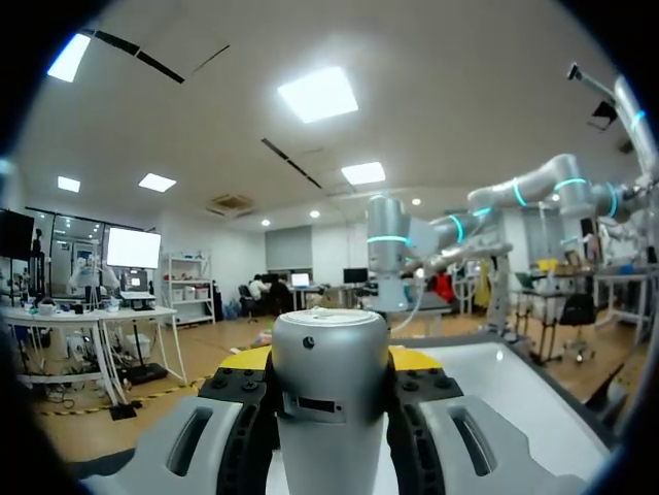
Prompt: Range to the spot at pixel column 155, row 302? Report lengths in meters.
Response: 3.456 meters, roughly.

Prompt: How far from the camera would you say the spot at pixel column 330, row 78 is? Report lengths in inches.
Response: 54.3 inches or so.

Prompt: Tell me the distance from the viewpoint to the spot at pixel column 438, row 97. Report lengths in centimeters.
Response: It's 158.1 centimeters away.

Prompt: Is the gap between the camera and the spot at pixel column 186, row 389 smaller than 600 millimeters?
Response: no

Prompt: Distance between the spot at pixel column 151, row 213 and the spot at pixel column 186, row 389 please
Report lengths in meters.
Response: I get 4.519 meters.

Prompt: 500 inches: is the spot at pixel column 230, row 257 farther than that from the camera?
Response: no

